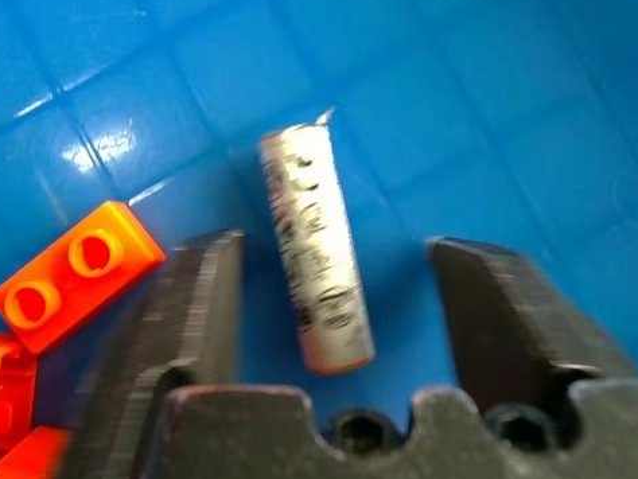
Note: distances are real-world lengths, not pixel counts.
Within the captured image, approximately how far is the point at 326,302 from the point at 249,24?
6.4 cm

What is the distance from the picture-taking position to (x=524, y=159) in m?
0.12

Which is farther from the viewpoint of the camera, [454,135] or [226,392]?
[454,135]

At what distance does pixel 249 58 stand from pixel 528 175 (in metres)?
0.07

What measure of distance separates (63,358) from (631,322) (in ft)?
0.41

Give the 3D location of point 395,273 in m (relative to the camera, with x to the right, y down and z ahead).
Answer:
(0.016, 0.007, 0.116)

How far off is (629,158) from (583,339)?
0.07 metres

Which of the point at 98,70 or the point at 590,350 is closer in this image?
the point at 590,350

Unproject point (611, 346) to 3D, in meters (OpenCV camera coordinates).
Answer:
(0.037, 0.014, 0.069)

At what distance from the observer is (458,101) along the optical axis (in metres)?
0.12

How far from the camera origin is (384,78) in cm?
11.7

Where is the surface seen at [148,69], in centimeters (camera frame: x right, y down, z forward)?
(-3.8, -3.8, 11.6)

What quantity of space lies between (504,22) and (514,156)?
3.0 cm

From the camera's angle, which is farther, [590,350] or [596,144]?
[596,144]

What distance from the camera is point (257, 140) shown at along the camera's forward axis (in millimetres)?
116

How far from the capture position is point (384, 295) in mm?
115

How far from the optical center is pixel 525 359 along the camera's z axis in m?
0.07

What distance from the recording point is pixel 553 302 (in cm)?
7.6

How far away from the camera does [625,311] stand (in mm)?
117

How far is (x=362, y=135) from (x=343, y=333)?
0.144 ft

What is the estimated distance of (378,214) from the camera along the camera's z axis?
11.6 centimetres
